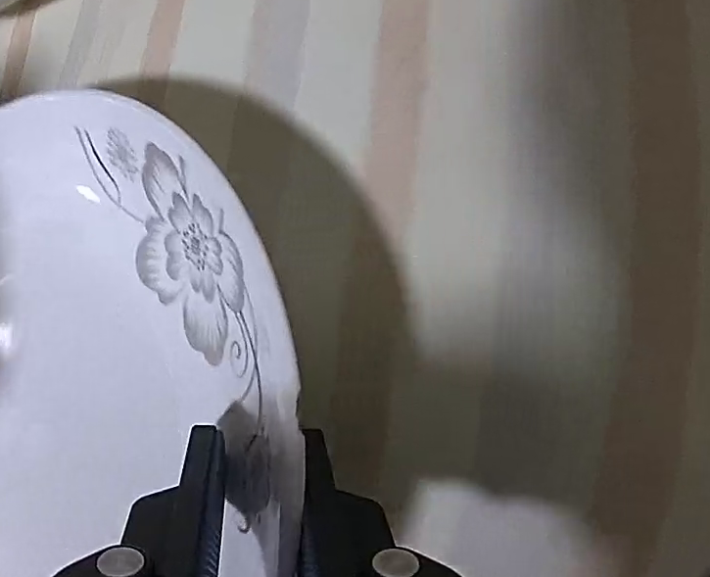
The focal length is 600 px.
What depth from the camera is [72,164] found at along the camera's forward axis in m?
0.15

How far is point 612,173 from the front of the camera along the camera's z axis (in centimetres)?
11.7

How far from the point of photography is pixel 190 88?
15.8cm

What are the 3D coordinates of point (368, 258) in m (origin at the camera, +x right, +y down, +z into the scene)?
(0.003, -0.007, 0.134)

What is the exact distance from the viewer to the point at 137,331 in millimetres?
146

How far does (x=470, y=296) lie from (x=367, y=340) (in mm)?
25

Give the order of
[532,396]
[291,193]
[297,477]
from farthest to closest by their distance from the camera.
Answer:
[291,193] → [532,396] → [297,477]

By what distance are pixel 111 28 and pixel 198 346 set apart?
0.12m

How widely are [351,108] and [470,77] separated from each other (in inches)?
1.16

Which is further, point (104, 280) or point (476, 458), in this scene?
point (104, 280)

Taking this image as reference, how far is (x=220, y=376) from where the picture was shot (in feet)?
0.44

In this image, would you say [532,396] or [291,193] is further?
[291,193]

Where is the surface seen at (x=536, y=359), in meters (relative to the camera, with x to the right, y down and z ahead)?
(0.037, 0.014, 0.119)

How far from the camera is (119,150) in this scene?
136 millimetres

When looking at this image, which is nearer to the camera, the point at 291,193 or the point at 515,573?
the point at 515,573

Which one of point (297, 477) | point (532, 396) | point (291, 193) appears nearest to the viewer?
point (297, 477)

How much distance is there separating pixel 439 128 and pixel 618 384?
0.218 ft

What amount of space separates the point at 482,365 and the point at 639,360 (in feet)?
0.11

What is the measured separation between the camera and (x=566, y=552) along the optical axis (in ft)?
0.37

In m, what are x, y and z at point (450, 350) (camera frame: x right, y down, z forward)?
(0.020, 0.013, 0.126)

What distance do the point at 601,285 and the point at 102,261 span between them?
0.402ft

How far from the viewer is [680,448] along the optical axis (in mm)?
107

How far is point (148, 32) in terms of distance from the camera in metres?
0.17
